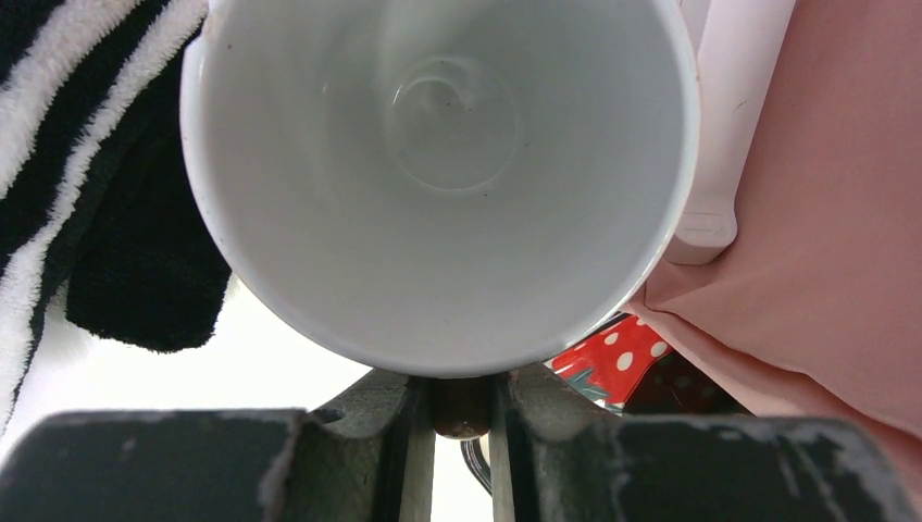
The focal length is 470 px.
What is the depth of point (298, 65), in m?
0.084
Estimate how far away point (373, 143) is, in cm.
12.2
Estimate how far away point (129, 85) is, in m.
0.106
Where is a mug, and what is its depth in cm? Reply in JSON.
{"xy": [439, 146], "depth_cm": 13.8}
